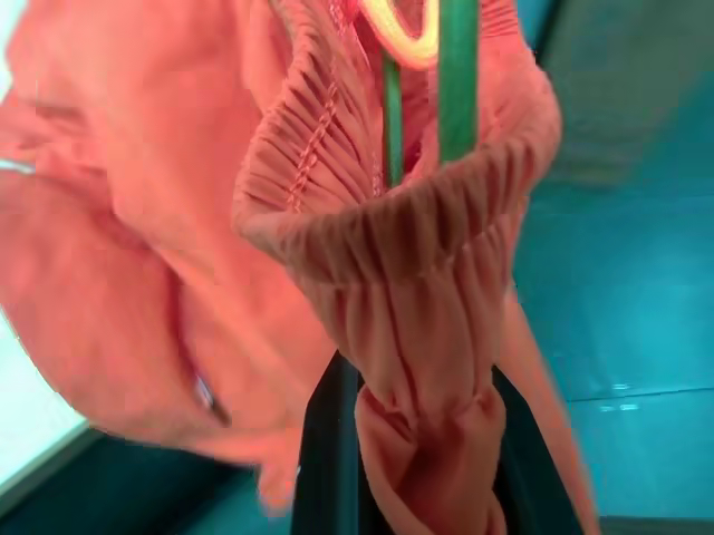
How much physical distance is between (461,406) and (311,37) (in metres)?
0.068

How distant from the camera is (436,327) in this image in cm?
5.7

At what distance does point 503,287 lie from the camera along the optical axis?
61mm

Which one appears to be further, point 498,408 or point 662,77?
point 662,77

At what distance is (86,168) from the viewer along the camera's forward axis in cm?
16.7

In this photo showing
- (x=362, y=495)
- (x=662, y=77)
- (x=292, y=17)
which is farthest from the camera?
(x=662, y=77)

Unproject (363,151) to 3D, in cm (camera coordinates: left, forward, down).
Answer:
(-0.2, 8.5, -2.3)

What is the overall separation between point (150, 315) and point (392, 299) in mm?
131

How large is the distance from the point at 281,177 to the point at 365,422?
0.138ft

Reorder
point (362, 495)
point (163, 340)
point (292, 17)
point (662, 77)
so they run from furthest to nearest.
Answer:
1. point (662, 77)
2. point (163, 340)
3. point (292, 17)
4. point (362, 495)

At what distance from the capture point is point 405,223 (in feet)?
0.172

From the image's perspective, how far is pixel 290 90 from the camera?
78 millimetres

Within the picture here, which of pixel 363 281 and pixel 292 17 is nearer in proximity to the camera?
pixel 363 281

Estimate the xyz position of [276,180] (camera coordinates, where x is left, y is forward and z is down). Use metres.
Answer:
(0.013, 0.074, -0.015)

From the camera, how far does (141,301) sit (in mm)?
160

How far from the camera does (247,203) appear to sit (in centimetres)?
6.9

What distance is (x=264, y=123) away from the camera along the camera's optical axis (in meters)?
0.076

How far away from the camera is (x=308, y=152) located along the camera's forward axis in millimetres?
79

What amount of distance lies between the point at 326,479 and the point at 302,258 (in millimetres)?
29

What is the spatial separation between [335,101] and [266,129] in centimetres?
1.5

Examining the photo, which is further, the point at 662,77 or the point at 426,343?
the point at 662,77

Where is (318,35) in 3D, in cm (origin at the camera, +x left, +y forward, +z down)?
(0.7, 7.9, -4.3)
